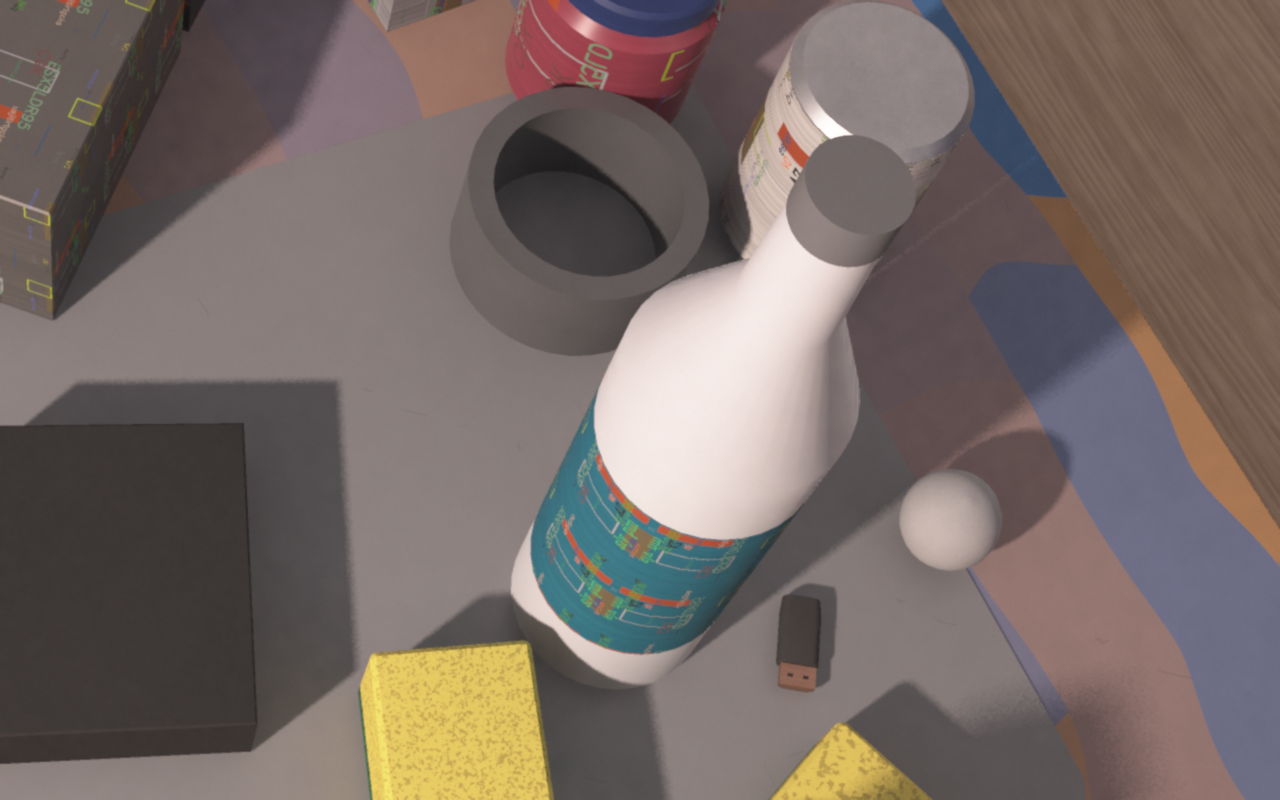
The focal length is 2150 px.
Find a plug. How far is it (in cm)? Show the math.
Location: (798, 642)
Endpoints: (795, 690), (801, 596)
Size in the image = √((801 - 795)² + (690 - 596)²) = 94 px
Real size ≈ 3.7 cm
Distance = focal length × real size / size in the image = 2150 × 3.7 / 94 = 84.6 cm
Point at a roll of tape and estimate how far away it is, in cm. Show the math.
Location: (600, 153)
Endpoints: (515, 339), (634, 101)
Size in the image = √((634 - 515)² + (339 - 101)²) = 266 px
Real size ≈ 10.6 cm
Distance = focal length × real size / size in the image = 2150 × 10.6 / 266 = 85.7 cm
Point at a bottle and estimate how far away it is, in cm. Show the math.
Location: (708, 432)
Endpoints: (614, 356), (833, 463)
Size in the image = √((833 - 614)² + (463 - 356)²) = 244 px
Real size ≈ 7.3 cm
Distance = focal length × real size / size in the image = 2150 × 7.3 / 244 = 64.3 cm
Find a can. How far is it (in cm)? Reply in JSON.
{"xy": [849, 92], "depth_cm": 80.7}
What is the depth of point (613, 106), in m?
0.85
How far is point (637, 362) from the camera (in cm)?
63.9
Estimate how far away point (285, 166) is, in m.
0.86
